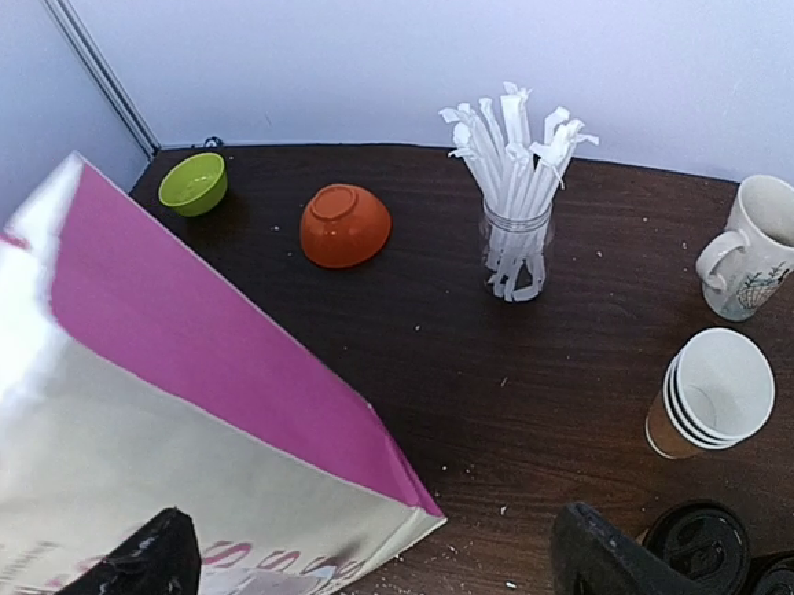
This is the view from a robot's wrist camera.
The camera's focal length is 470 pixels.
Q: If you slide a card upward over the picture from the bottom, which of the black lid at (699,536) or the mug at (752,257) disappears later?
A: the mug
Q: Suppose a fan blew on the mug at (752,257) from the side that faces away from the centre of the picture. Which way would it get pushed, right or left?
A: left
